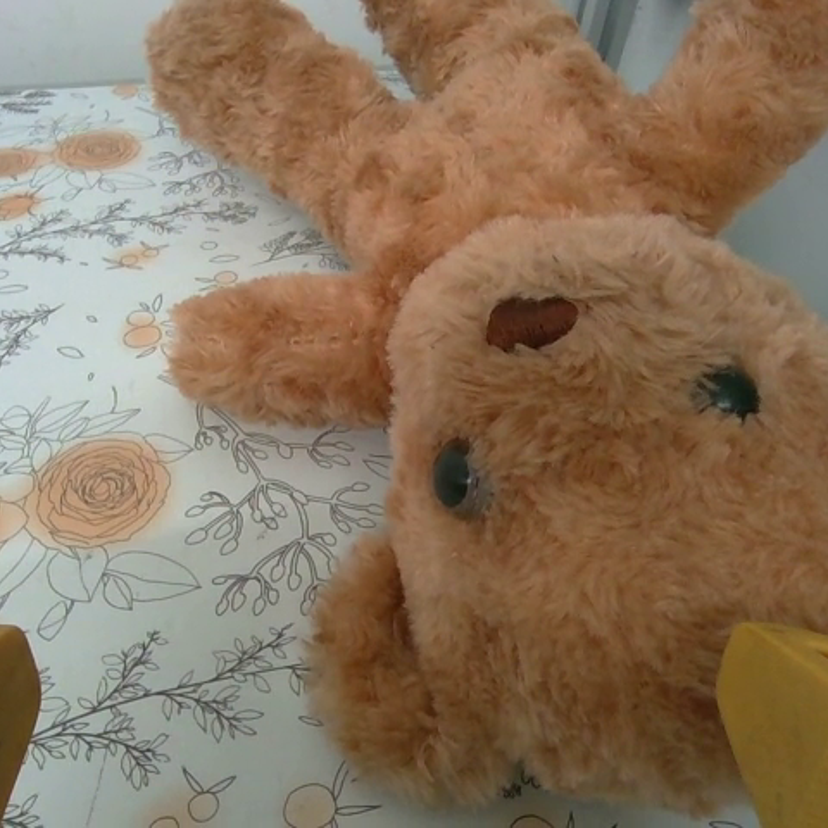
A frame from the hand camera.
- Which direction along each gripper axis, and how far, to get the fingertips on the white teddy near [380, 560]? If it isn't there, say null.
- null
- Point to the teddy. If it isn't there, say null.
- [597, 483]
